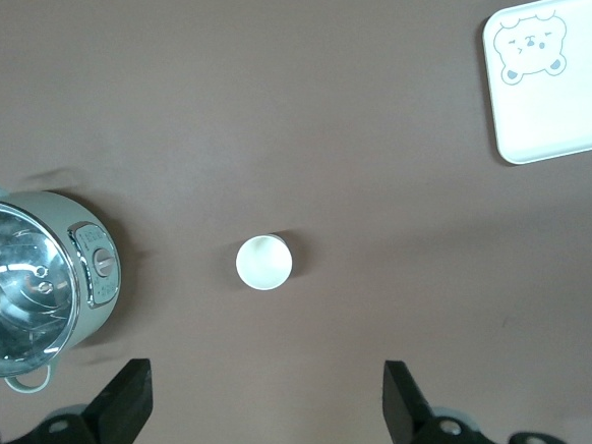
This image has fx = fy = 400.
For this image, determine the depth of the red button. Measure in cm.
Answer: I can't see the red button here.
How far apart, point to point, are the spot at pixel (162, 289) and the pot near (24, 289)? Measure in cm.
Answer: That's roughly 19.3 centimeters.
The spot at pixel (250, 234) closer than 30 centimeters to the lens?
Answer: No
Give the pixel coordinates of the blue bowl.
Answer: I can't spot any blue bowl.
